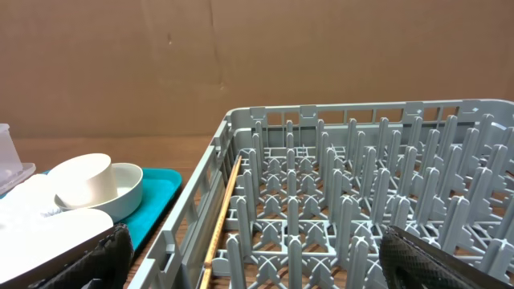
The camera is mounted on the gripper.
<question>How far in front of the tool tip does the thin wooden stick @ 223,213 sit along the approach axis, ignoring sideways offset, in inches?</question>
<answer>7.8in</answer>
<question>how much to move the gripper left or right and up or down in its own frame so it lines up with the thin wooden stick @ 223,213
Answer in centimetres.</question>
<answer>left 4.2cm, then down 15.1cm</answer>
